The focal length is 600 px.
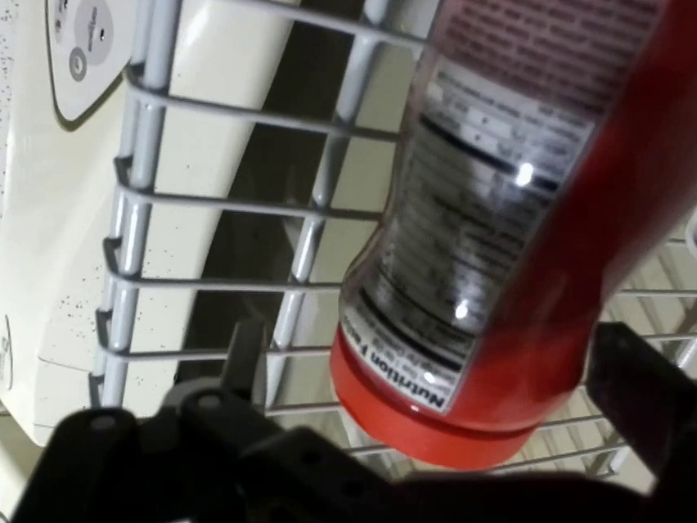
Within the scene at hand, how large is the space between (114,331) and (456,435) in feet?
0.319

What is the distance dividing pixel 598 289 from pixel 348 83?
8.1cm

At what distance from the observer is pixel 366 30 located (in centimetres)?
15.1

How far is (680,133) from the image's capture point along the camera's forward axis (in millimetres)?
118

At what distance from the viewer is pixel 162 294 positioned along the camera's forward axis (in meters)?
0.427

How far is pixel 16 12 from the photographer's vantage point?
1.206ft

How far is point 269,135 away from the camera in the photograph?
0.405 meters

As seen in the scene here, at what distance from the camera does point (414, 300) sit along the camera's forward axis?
145mm

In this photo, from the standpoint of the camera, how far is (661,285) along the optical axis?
360 millimetres

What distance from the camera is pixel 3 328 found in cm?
44.5

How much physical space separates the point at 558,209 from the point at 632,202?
15mm

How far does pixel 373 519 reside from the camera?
77mm

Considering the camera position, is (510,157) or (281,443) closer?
(281,443)

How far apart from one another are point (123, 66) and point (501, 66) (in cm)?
25.6

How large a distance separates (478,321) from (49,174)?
0.333m

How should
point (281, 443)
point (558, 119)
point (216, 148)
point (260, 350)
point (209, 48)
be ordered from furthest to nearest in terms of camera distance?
point (216, 148) → point (209, 48) → point (260, 350) → point (558, 119) → point (281, 443)

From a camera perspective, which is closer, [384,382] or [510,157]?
[510,157]

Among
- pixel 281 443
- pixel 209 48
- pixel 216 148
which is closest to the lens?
pixel 281 443

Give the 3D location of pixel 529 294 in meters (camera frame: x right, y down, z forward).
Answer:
(0.040, 0.007, 0.135)

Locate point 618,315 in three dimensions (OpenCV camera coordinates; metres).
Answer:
(0.167, 0.034, 0.382)

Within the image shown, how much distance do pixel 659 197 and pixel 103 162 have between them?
30.2cm

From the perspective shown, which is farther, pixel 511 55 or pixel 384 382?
pixel 384 382

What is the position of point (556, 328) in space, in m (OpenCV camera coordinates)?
(0.048, 0.016, 0.141)
